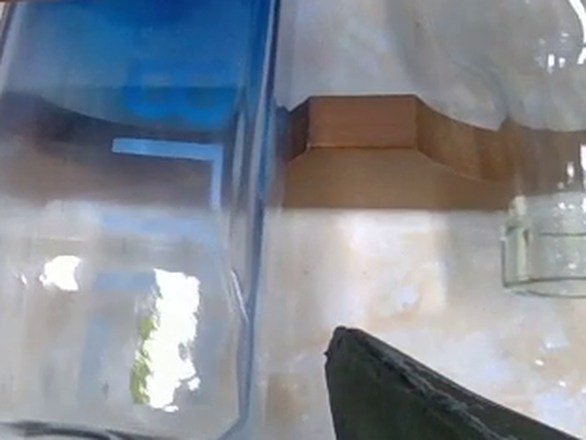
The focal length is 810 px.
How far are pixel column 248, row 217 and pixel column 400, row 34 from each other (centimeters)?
12.7cm
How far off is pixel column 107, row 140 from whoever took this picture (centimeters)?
15.3cm
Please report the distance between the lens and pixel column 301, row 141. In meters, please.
0.206m
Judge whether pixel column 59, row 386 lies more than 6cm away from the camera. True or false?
true
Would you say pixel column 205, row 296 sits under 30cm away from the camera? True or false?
true
